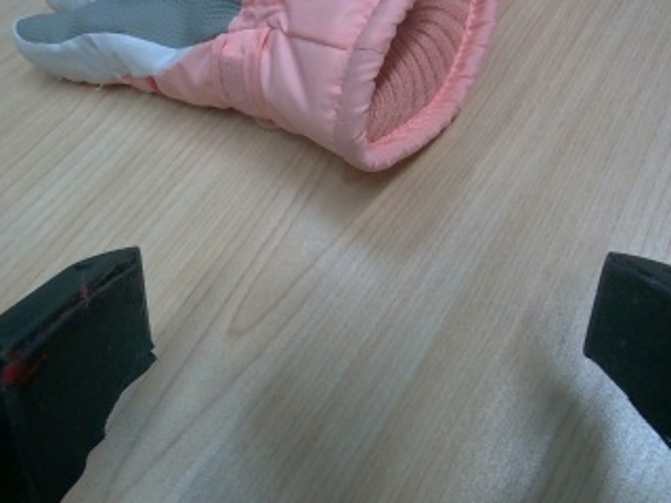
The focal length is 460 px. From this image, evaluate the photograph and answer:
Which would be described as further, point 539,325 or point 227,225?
point 227,225

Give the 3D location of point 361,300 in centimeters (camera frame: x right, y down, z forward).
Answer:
(0.7, 1.3, 12.3)

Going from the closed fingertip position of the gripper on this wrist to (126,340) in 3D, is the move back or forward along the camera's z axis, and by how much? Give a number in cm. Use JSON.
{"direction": "back", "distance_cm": 3.1}

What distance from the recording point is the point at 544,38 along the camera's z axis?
0.161 metres

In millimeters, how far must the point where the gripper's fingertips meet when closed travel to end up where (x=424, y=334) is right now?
21

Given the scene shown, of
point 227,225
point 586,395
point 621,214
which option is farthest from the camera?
point 227,225

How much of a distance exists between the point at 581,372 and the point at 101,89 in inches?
8.08

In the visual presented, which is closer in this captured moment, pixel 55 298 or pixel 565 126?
pixel 55 298

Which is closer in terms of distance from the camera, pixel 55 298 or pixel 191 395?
pixel 55 298

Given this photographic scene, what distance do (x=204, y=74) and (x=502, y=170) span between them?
10.1 cm

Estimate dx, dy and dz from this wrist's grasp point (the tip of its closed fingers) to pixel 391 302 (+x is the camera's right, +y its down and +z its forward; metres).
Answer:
(0.008, 0.006, 0.008)

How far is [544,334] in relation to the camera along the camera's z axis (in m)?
0.111

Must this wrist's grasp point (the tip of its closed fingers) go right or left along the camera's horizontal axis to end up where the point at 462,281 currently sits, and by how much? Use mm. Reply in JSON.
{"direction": "right", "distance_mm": 26}

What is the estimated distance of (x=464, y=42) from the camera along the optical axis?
0.150m

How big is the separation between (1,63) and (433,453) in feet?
0.859

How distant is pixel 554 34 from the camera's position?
0.530 ft

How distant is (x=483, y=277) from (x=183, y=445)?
8.7 cm

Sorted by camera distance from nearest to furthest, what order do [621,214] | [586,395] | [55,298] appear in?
[55,298], [586,395], [621,214]

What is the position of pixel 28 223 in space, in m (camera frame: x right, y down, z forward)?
(-0.111, -0.010, 0.161)

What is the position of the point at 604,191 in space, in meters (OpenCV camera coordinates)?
(0.075, -0.017, 0.127)

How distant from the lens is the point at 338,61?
0.114 meters

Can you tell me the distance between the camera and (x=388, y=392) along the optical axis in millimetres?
110

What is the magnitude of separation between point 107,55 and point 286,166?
8.7 cm

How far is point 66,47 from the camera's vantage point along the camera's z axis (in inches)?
7.07

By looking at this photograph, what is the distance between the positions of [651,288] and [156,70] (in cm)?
16.3

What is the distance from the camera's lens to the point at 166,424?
115mm

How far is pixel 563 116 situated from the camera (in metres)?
0.143
